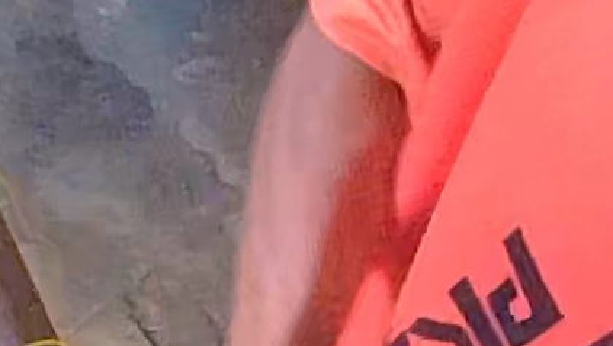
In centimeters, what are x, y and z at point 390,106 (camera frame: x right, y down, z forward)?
(3.2, -2.6, 37.0)

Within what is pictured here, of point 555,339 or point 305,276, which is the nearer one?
point 555,339

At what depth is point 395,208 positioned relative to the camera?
14.40 inches

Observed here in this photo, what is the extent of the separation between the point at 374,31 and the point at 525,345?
132 mm

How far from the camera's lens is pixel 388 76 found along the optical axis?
36.9 cm

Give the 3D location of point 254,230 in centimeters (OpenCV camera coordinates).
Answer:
(-2.0, 2.2, 35.9)

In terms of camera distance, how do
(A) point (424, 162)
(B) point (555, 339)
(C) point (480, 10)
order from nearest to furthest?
1. (B) point (555, 339)
2. (C) point (480, 10)
3. (A) point (424, 162)

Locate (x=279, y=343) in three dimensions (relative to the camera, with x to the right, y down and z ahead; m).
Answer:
(-0.009, 0.059, 0.324)

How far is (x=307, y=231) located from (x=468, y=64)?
85 millimetres

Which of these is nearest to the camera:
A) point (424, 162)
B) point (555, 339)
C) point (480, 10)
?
point (555, 339)

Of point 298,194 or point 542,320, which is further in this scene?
point 298,194

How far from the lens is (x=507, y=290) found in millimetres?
294

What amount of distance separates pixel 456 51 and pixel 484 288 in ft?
0.285

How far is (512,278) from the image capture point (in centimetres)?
29.0

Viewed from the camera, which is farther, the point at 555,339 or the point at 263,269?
the point at 263,269

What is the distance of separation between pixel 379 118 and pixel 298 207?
1.86 inches

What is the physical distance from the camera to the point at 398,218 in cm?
36.5

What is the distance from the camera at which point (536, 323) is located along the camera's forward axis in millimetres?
289

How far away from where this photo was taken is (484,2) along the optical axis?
325mm

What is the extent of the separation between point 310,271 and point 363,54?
0.286ft

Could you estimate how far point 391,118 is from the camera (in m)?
0.369

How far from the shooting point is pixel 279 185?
14.66 inches

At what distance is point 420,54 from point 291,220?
7.9cm
